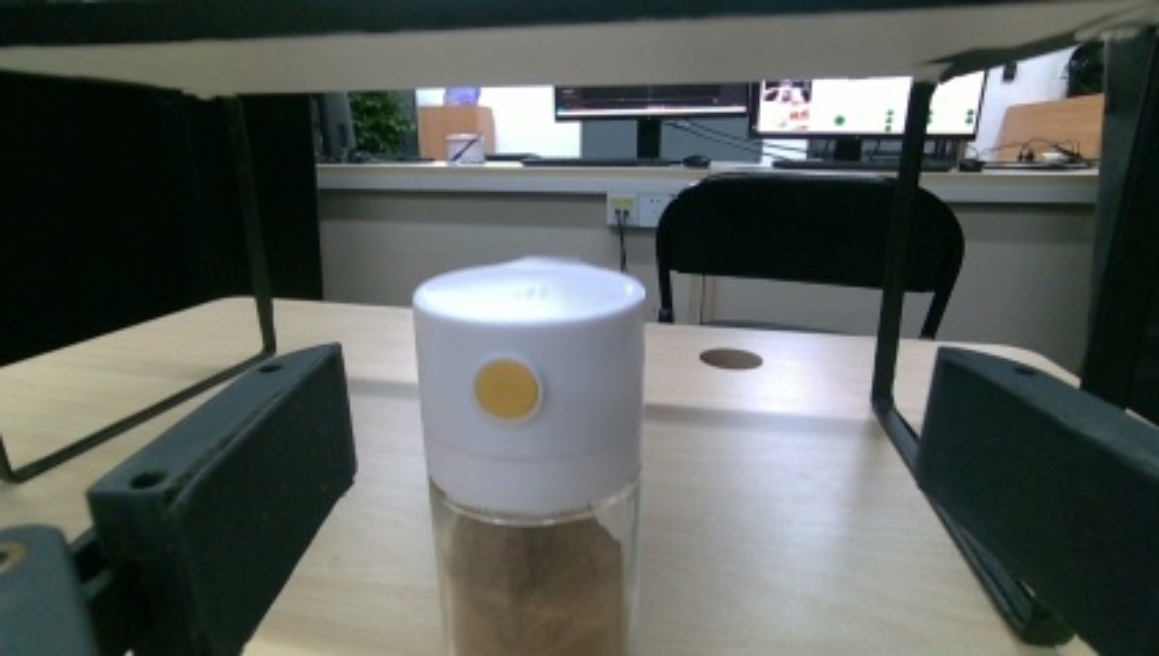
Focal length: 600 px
distance camera the white-lidded jar at column 528, row 323
Give it in centimetres. A rough figure will do.
=> 13
At what distance from the camera does the yellow button appear in centimetres? A rough figure will do.
=> 13
